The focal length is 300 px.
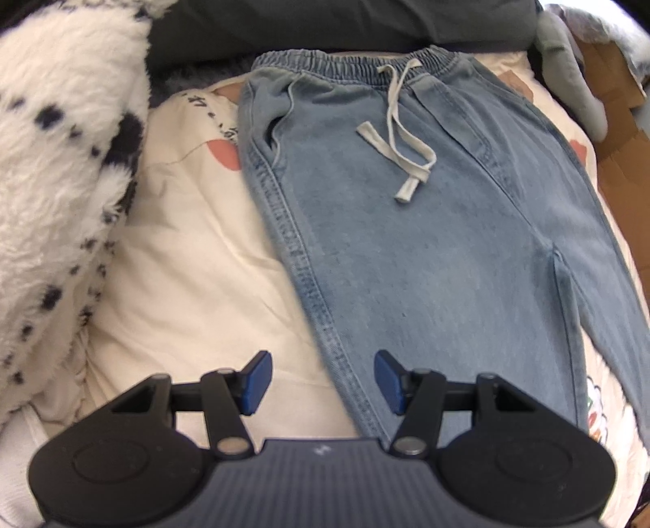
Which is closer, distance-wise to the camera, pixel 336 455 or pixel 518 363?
pixel 336 455

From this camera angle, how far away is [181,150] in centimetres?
22.2

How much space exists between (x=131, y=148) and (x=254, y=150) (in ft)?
0.33

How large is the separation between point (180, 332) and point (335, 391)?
112 millimetres

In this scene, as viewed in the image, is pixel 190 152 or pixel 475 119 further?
pixel 475 119

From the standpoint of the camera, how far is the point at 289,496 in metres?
0.05

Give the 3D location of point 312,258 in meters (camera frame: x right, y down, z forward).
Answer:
(-0.008, -0.024, 0.216)

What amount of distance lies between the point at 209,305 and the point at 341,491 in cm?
16.9

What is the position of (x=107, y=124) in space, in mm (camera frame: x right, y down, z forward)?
(-114, -88, 112)

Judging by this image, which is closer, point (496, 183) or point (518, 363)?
point (518, 363)

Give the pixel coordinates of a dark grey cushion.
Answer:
(345, 24)

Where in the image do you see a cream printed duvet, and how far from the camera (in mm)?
(190, 252), 198 mm

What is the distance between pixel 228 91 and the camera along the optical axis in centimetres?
26.1

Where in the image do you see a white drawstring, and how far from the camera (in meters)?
[400, 134], 0.279 meters

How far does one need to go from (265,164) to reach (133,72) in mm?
125

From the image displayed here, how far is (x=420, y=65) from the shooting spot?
0.987 feet

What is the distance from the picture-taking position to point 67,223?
100 mm

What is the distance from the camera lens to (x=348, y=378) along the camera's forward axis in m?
0.19

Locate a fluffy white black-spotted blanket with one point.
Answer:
(61,171)

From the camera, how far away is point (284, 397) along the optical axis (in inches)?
7.58

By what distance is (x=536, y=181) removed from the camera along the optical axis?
310 millimetres
